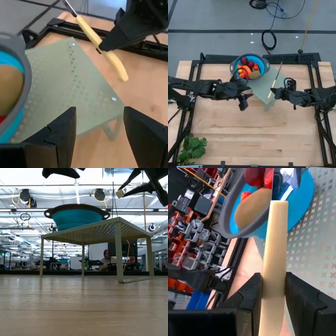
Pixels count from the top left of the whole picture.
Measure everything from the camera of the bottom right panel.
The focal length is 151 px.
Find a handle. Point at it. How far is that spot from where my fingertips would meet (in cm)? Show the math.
Where the fingertips would meet: at (272, 278), depth: about 10.9 cm
Handle: at (273, 261), depth: about 9.8 cm
Ahead = object depth - fingertip depth = 9.8 - 10.9 = -1.1 cm
Right of the fingertips: about 0.0 cm
Down from the fingertips: about -1.3 cm
Total distance = sqrt(ahead^2 + right^2 + down^2) = sqrt((-1.1)^2 + 0.0^2 + (-1.3)^2) = 1.7 cm
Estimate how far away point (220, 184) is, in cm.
233.4
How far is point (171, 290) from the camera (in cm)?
236.3
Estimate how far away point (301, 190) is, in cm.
20.2
